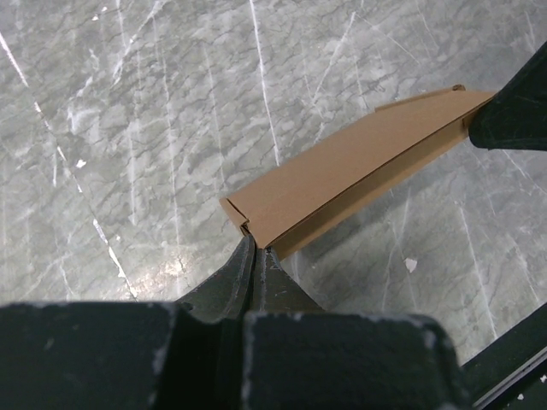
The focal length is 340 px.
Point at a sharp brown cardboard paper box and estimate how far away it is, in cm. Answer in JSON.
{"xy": [295, 202], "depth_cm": 14.4}
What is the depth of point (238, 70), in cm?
25.9
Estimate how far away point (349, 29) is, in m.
0.272
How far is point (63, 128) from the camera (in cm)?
24.2
